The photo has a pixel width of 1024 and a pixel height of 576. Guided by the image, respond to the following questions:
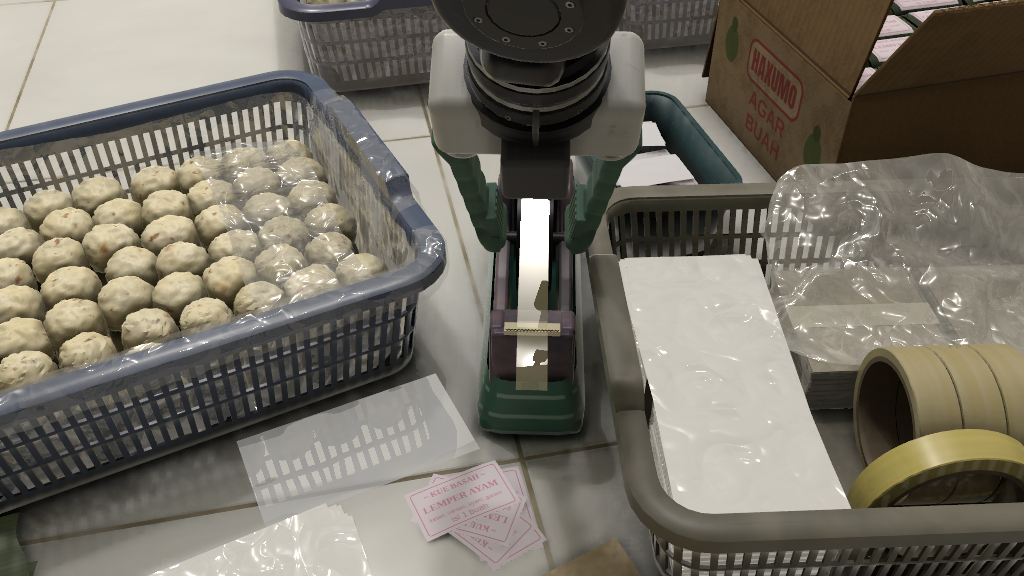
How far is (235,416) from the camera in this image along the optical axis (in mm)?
607

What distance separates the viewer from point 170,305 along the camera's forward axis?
629mm

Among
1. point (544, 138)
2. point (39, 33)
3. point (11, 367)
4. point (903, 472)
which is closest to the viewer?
point (544, 138)

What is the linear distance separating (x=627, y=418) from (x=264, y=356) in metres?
0.231

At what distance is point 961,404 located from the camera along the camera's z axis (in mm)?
515

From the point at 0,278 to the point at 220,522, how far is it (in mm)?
243

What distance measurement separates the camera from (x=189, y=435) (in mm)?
599

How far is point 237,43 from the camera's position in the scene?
1.044m

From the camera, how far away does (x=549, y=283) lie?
2.085 ft

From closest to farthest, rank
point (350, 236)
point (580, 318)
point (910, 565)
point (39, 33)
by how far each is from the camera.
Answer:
point (910, 565)
point (580, 318)
point (350, 236)
point (39, 33)

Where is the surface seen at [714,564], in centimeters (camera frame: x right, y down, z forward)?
(10.7, 14.6, 49.5)

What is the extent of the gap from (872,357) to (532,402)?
0.210 metres

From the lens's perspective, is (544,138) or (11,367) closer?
(544,138)

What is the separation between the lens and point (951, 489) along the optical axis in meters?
0.524

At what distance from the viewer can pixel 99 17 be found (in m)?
1.094

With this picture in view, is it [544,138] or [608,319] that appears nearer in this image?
[544,138]

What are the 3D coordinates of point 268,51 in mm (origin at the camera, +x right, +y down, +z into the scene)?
(-267, -260, 1029)

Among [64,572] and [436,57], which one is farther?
[64,572]

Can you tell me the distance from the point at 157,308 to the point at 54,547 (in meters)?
0.161

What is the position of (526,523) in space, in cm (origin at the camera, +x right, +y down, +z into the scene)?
(0.9, 14.1, 56.1)

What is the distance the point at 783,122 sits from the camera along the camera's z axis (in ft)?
2.642

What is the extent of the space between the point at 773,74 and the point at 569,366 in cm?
37.7

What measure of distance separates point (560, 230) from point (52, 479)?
36.2cm
